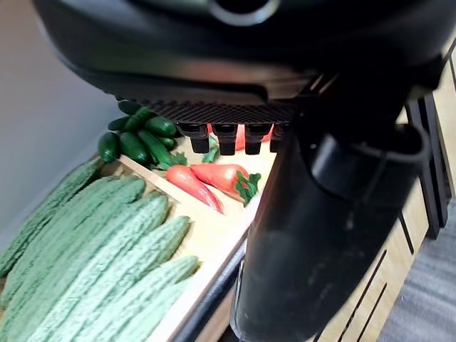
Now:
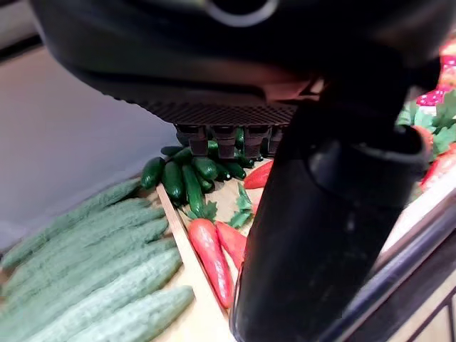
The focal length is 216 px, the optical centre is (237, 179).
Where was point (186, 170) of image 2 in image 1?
[143, 135]
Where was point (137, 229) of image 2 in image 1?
[118, 194]
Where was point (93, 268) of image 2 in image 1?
[89, 240]
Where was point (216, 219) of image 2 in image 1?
[188, 163]
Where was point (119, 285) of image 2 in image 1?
[120, 237]
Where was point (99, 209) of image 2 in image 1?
[68, 198]
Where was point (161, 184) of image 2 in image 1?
[123, 156]
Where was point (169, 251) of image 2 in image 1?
[156, 200]
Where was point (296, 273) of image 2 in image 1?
on the gripper
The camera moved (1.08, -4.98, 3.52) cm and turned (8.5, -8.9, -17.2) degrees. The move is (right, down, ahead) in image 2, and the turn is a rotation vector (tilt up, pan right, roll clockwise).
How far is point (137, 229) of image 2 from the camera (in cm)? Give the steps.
Same point in image 1: (118, 194)
Lens distortion: small
Without the rotation = (118, 194) rotated by (-8.5, 8.9, 17.2) degrees = (154, 195)
Shift in y = 195 − 229 = -34 px
Pixels from centre = 195 − 179 = 16 px
Depth = (focal length × move down − pixels from centre × move ahead) / shift = (216 × (-4.98) − 16 × 3.52) / (-34) = (-1075.68 − 56.32) / (-34) = -1132 / (-34) = 33.3 cm
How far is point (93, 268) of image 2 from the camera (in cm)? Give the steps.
Same point in image 1: (89, 240)
Lens distortion: small
Without the rotation = (89, 240) rotated by (-8.5, 8.9, 17.2) degrees = (114, 228)
Shift in y = 228 − 268 = -40 px
Pixels from centre = 228 − 179 = 49 px
Depth = (focal length × move down − pixels from centre × move ahead) / shift = (216 × (-4.98) − 49 × 3.52) / (-40) = (-1075.68 − 172.48) / (-40) = -1248.16 / (-40) = 31.2 cm
